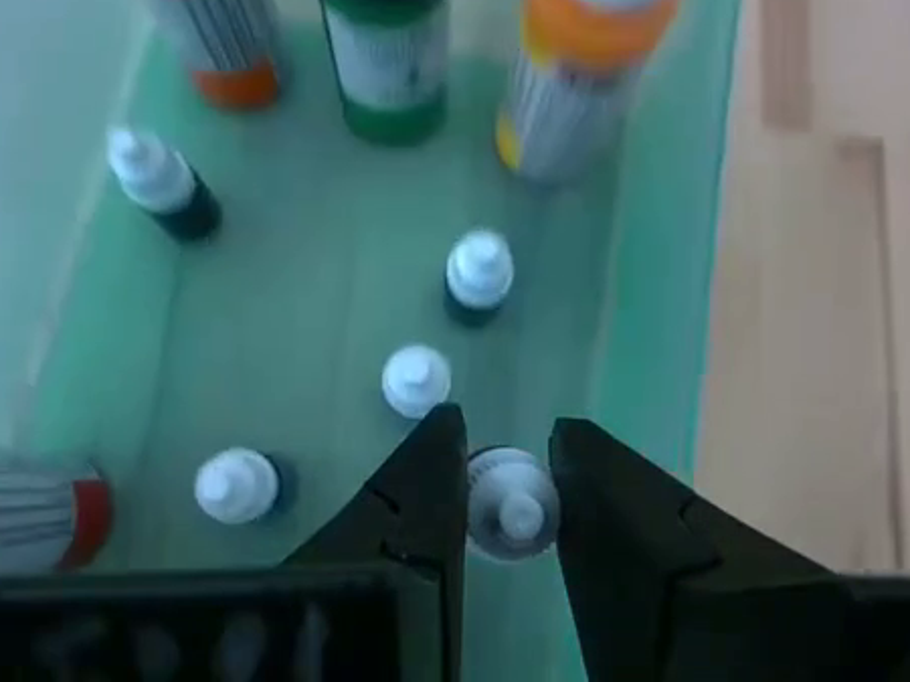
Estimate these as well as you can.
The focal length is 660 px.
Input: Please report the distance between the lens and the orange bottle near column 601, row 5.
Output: Roughly 14 cm.
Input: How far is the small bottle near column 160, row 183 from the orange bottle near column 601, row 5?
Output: Roughly 12 cm.
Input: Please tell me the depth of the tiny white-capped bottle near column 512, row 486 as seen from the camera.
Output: Roughly 9 cm.
